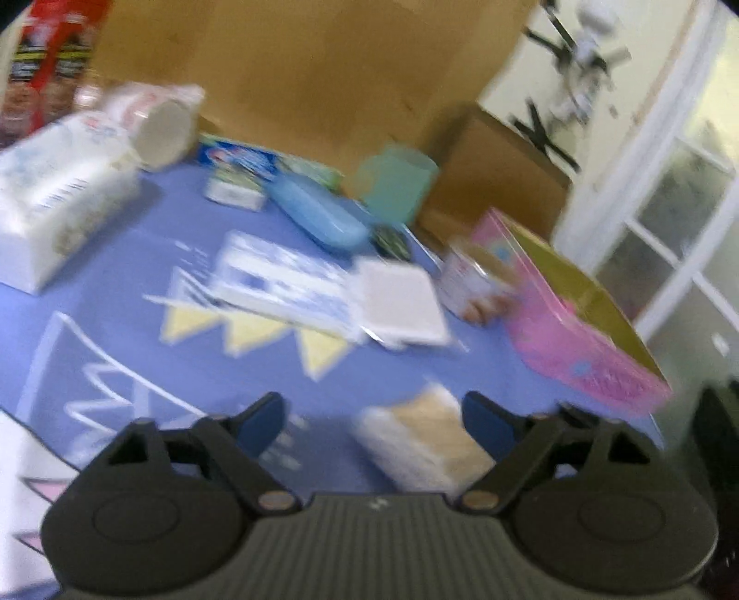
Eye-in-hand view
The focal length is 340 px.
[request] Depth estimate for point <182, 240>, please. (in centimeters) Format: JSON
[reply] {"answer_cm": 21.7}
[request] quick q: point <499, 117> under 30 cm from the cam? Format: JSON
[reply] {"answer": false}
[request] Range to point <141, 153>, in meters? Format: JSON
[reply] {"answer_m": 0.249}
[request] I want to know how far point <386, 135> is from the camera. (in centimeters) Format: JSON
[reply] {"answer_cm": 48.4}
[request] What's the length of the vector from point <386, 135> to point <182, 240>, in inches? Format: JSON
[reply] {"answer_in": 15.1}
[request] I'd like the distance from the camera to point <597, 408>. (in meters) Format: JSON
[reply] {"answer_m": 0.337}
